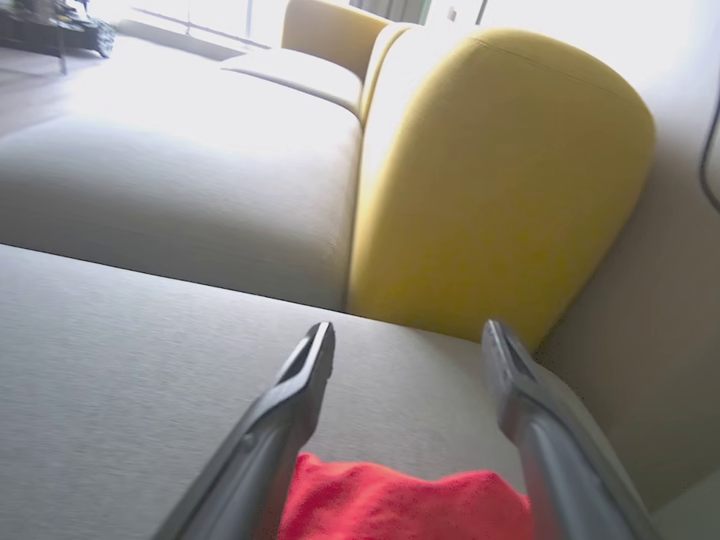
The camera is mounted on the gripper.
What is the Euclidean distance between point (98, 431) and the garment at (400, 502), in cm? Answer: 19.8 cm.
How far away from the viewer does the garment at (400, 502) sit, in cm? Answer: 18.0 cm.
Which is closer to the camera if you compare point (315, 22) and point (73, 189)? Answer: Point (73, 189).
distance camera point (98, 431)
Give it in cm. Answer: 24.9 cm.
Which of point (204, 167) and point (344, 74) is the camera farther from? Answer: Point (344, 74).
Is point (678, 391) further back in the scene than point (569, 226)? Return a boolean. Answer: False
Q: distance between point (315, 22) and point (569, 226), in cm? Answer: 224.8 cm.
